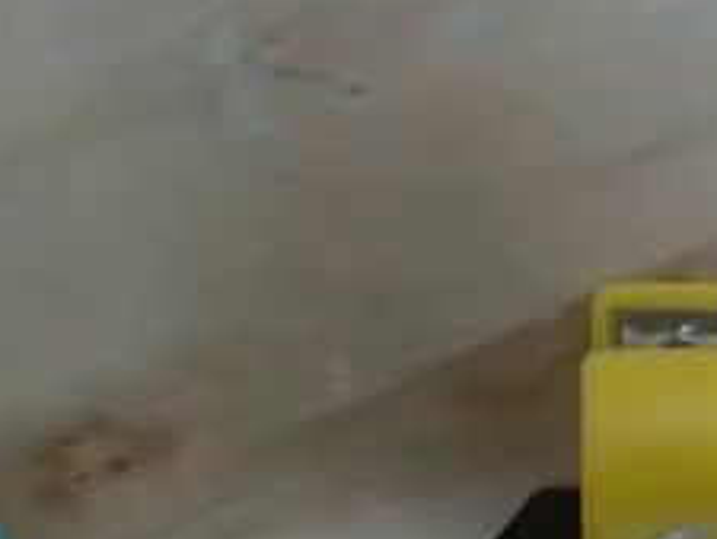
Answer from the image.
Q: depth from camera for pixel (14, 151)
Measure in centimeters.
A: Around 8.5 cm.
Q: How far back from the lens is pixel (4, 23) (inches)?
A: Approximately 3.2 in.
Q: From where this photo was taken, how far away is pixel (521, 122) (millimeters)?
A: It's 85 mm away.
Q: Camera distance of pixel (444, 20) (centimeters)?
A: I'd estimate 8.3 cm.
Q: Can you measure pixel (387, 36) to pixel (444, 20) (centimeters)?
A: Roughly 0.5 cm in a straight line.
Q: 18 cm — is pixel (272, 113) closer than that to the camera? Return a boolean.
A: true
